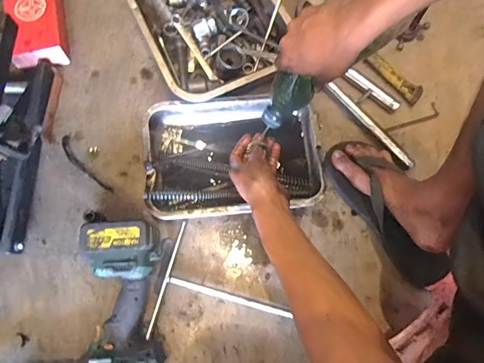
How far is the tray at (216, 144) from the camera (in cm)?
64.9
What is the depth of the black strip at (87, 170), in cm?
66.6
